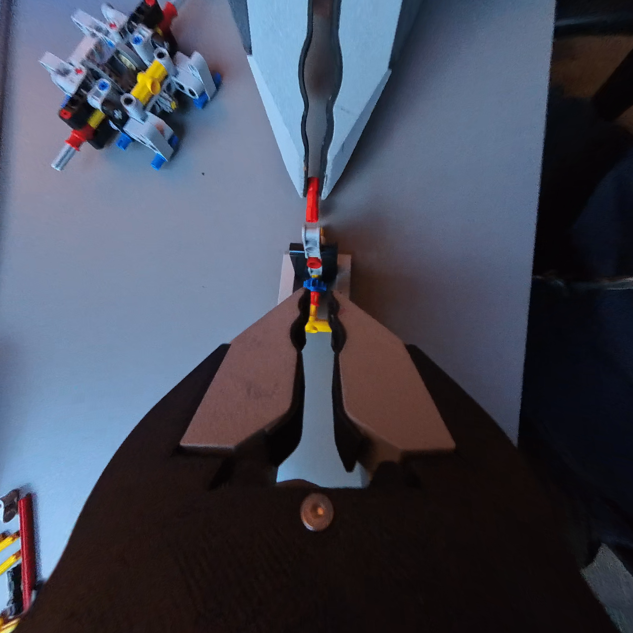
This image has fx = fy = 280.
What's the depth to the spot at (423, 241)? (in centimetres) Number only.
16.8
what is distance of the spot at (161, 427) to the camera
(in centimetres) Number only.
6.9
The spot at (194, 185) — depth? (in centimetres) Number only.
17.6
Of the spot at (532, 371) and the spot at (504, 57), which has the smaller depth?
spot at (504, 57)
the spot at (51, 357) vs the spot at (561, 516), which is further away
spot at (561, 516)
